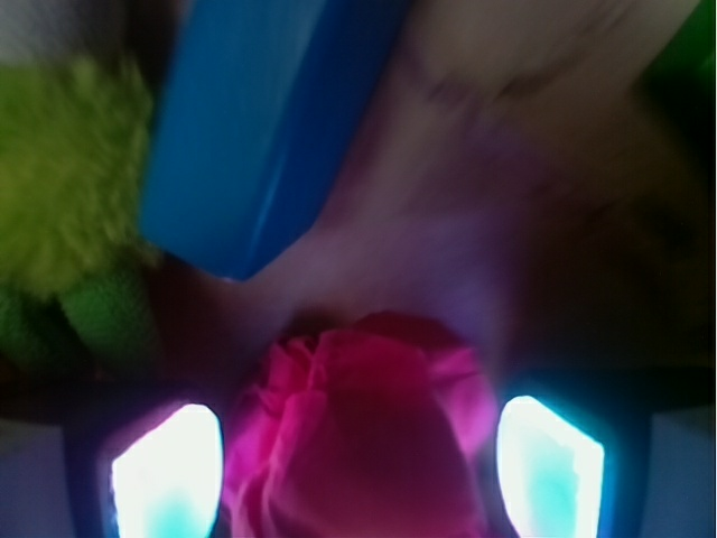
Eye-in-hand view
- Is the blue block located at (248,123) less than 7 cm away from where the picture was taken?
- yes
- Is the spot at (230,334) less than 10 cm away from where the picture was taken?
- yes
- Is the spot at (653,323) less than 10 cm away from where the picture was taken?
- yes
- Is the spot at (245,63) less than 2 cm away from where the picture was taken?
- no
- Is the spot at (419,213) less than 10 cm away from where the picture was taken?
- yes
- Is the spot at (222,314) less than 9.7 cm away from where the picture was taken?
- yes
